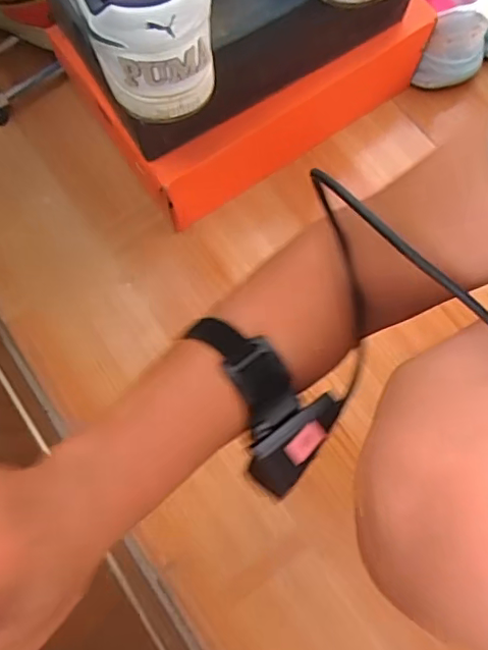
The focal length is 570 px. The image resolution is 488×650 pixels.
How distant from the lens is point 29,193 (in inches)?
27.69

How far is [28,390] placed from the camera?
61.2cm

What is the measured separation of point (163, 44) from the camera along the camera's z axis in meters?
0.36

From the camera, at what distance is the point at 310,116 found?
1.954ft

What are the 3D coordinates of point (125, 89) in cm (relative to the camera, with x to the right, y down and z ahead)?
(-8.7, -17.3, 40.0)

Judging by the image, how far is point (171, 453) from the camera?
1.052ft

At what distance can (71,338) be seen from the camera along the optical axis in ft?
2.13

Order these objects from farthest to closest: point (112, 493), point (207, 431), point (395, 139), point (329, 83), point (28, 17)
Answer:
point (395, 139), point (28, 17), point (329, 83), point (207, 431), point (112, 493)

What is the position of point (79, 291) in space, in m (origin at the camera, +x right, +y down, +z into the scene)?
(-0.194, -0.040, 0.664)

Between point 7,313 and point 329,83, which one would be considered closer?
point 329,83

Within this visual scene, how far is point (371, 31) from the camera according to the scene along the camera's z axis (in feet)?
1.86

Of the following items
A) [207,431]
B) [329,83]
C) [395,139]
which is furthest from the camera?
[395,139]

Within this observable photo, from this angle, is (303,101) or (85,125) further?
(85,125)

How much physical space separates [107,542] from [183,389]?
0.09 m

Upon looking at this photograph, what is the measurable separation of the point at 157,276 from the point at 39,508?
42.9cm

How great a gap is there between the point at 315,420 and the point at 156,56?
25.7 centimetres

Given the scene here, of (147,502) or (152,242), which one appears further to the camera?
(152,242)

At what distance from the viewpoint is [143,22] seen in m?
0.34

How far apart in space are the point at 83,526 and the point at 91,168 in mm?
521

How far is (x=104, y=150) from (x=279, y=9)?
311 mm

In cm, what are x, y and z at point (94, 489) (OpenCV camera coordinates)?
(-7.6, 8.2, 29.3)

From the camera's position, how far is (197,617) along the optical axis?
58.6 centimetres

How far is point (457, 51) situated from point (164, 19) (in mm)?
438
